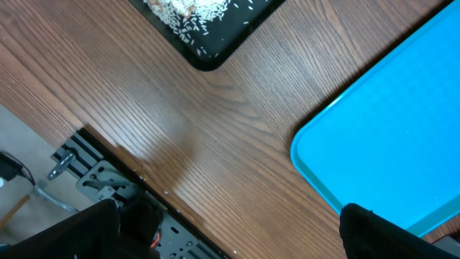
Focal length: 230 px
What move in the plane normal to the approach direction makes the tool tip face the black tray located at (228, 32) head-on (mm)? left 3 millimetres; up 54 millimetres
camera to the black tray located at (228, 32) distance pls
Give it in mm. 302 millimetres
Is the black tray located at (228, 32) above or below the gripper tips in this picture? above
